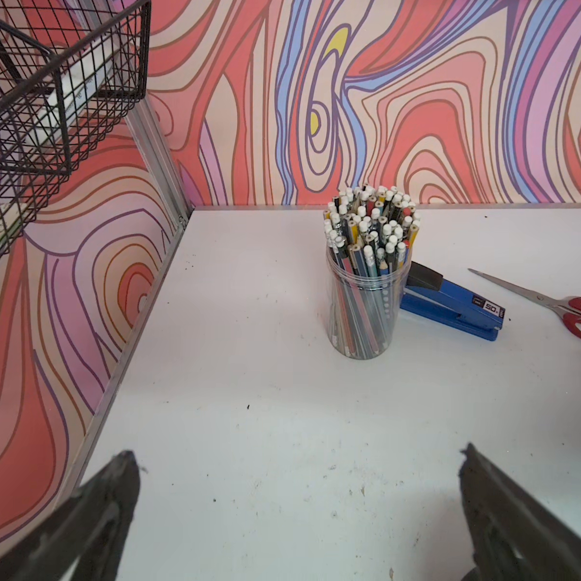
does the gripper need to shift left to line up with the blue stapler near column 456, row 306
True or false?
False
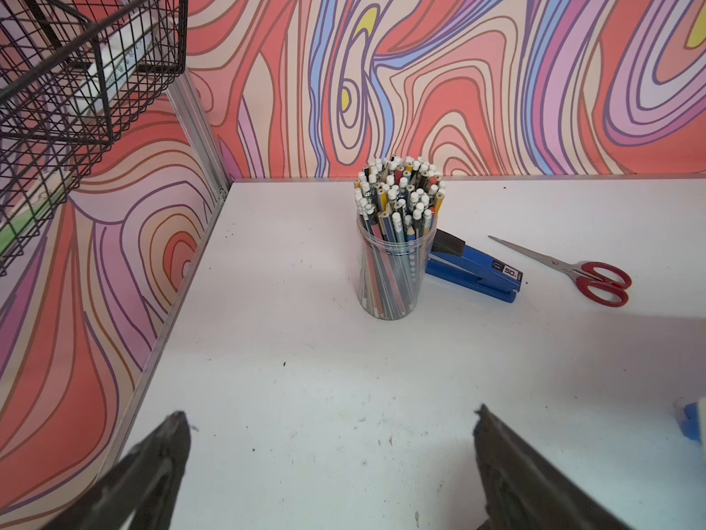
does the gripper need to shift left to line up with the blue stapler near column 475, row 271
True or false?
False
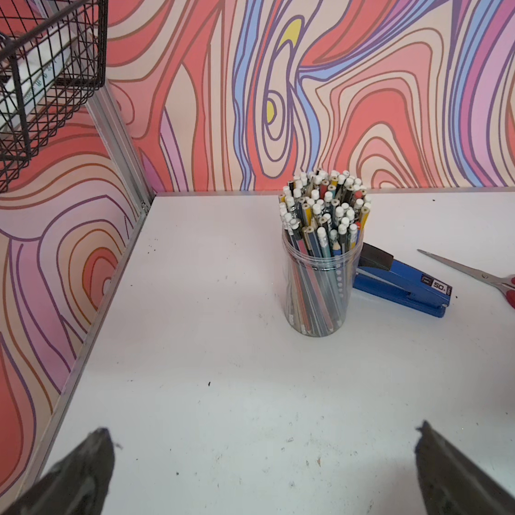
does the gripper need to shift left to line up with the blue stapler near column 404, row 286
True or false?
False
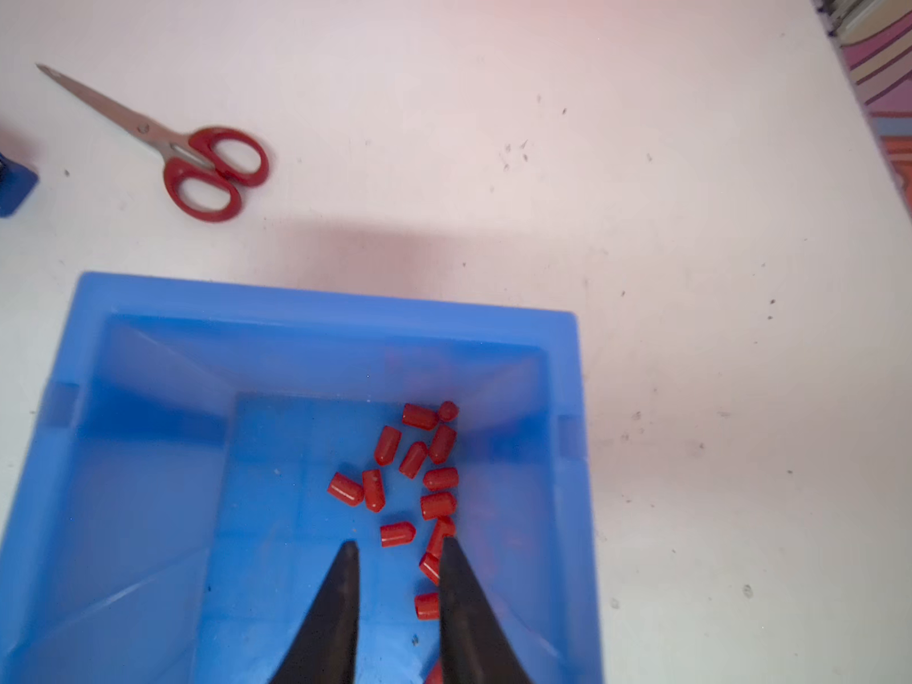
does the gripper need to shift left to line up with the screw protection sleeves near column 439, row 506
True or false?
False
